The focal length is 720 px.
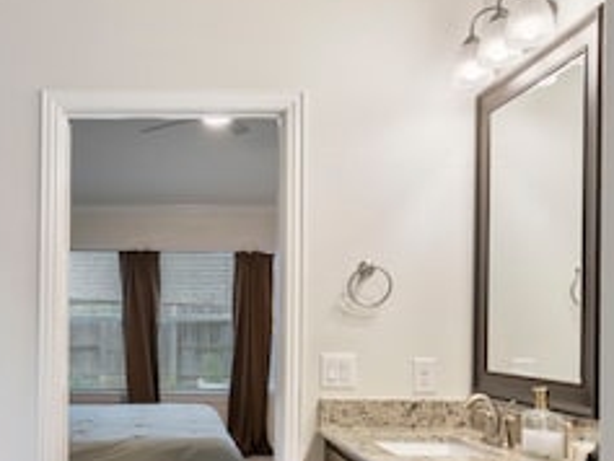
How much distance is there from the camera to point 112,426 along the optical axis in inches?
158

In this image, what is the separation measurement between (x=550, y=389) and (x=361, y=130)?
1.11m

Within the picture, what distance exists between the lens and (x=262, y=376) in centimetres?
700

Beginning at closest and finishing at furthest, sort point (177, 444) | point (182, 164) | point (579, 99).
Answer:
point (579, 99) → point (177, 444) → point (182, 164)

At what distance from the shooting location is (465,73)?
2.80 meters

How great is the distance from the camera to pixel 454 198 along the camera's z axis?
9.44ft

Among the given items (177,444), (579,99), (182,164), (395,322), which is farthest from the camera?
(182,164)

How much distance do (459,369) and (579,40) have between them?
1131mm

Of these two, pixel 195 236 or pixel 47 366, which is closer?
pixel 47 366

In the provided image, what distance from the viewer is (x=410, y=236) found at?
2.83 metres

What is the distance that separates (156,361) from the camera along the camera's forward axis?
22.4 ft

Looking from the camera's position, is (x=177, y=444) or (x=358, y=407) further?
(x=177, y=444)

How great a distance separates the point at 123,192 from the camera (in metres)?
6.58

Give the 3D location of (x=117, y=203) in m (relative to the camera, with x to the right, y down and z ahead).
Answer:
(-1.80, -0.26, 6.71)

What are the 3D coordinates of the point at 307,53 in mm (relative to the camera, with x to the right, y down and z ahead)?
(-36, -622, 2820)

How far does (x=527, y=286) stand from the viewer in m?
2.51

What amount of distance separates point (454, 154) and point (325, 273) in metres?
0.63

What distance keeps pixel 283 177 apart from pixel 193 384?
4.72 m

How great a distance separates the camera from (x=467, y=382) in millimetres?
2793

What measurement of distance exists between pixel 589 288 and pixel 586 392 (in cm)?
28

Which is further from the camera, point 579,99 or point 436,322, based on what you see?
point 436,322

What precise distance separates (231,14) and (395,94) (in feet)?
2.16

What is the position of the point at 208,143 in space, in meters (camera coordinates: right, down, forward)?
(-0.79, -0.64, 5.62)
